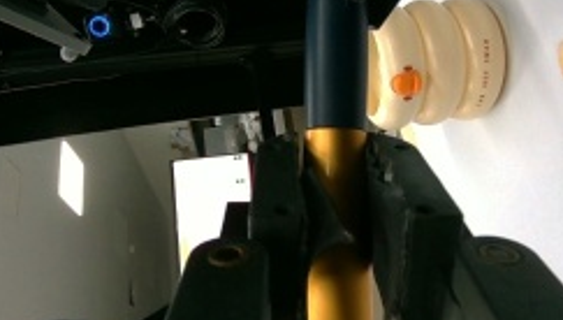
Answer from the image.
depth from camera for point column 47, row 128 It's 125.0 centimeters away.
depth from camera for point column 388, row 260 It's 8.5 centimeters away.
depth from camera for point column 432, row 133 It's 54.7 centimeters away.
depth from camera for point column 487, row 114 It's 42.2 centimeters away.
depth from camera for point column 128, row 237 It's 368.2 centimeters away.
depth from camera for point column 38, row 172 It's 269.3 centimeters away.
